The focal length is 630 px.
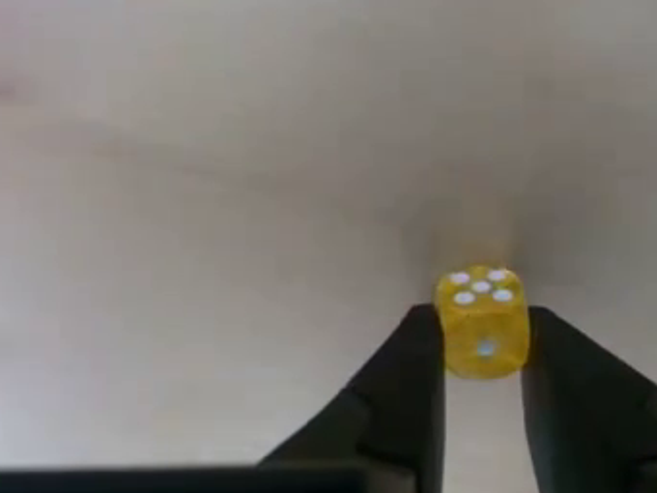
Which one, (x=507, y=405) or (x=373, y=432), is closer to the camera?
(x=373, y=432)

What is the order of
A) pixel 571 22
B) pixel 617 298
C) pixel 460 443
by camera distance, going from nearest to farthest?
1. pixel 571 22
2. pixel 617 298
3. pixel 460 443

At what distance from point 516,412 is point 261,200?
0.07 m

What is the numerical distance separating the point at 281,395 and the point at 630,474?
8.1 centimetres

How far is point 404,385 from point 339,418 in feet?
0.03

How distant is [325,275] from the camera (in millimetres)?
114

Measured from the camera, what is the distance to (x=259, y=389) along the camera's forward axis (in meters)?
0.13

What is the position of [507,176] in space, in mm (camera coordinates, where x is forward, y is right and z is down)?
(100, 30, -11)

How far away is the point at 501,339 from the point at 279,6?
5.9 cm

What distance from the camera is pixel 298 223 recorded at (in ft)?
0.36

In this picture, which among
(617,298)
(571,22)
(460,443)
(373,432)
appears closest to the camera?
(373,432)

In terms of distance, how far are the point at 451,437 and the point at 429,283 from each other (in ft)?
0.12

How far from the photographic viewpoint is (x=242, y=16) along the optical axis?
9.5 cm

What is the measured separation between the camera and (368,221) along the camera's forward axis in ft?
0.35

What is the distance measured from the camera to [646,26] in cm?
8.6

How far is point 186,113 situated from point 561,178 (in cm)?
6.1

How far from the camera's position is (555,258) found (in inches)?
4.18

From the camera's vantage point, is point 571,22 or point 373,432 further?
point 571,22

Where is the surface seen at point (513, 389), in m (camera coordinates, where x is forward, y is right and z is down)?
(0.121, 0.037, 0.028)

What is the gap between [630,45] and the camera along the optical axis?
0.09 m

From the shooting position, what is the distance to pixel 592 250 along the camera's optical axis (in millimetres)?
105

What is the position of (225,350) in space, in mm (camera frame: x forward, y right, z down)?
(125, -19, 20)

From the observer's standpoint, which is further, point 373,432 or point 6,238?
point 6,238
